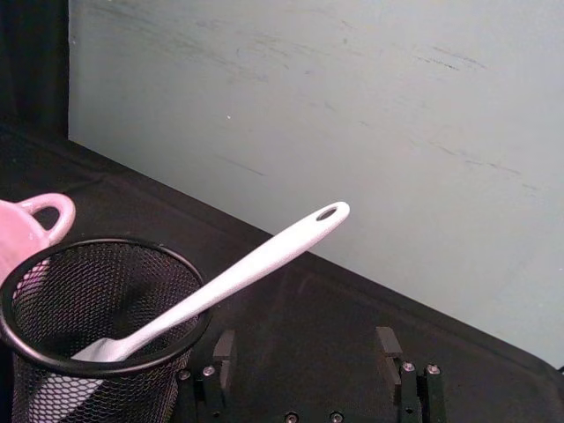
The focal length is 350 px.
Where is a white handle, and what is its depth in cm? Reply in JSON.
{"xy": [304, 233], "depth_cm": 15.4}
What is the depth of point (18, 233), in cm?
24.5
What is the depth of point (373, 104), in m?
0.639
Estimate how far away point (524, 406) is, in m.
0.327
